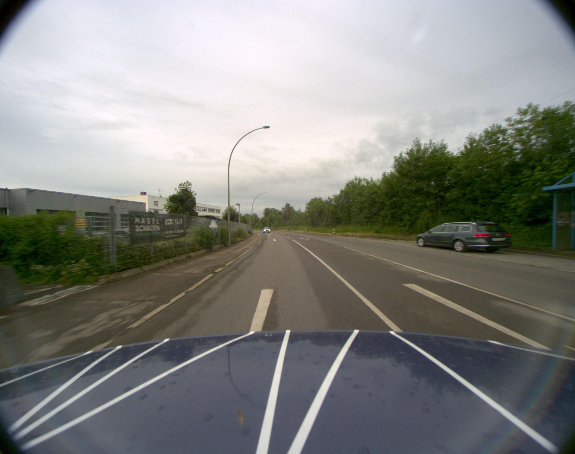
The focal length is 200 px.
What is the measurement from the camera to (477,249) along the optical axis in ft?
30.1

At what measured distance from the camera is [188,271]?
7.78m

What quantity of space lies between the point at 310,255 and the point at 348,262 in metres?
2.91

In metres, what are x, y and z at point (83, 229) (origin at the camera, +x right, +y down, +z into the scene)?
(-5.63, 0.00, 5.55)

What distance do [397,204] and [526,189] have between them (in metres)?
8.74

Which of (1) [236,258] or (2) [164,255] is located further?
(1) [236,258]

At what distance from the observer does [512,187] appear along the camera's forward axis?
12.5m

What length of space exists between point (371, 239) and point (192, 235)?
17.4 m

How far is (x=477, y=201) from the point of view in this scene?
602 inches

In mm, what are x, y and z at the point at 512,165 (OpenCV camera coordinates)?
(14491, -4156, 13097)

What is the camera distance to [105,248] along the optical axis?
18.7ft

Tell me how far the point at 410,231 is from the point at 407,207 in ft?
10.1

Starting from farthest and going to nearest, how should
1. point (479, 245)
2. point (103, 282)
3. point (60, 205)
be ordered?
1. point (60, 205)
2. point (479, 245)
3. point (103, 282)

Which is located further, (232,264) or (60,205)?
(60,205)

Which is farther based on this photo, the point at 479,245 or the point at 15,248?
the point at 479,245

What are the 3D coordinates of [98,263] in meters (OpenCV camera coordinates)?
(-5.23, 0.94, 5.55)

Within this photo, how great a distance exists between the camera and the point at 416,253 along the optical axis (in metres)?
11.0

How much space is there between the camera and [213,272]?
7644mm

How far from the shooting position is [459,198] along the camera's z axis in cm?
1584

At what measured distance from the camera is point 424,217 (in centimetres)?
1820

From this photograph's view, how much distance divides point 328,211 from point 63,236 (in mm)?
37311

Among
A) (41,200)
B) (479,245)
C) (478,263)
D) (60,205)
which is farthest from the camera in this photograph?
(60,205)

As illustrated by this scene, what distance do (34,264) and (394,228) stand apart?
83.7 feet
